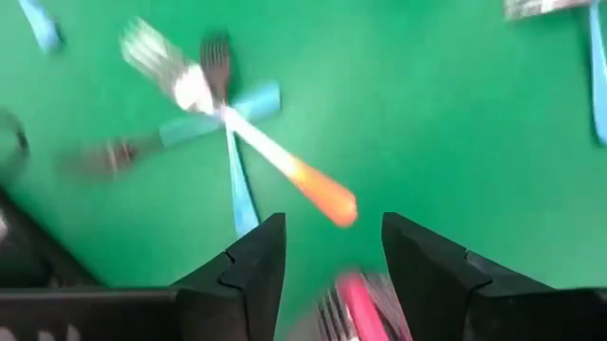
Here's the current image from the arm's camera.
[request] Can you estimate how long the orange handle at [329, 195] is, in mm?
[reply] About 60 millimeters
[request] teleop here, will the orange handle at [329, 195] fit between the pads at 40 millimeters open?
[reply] Yes
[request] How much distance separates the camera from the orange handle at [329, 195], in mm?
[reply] About 225 millimeters
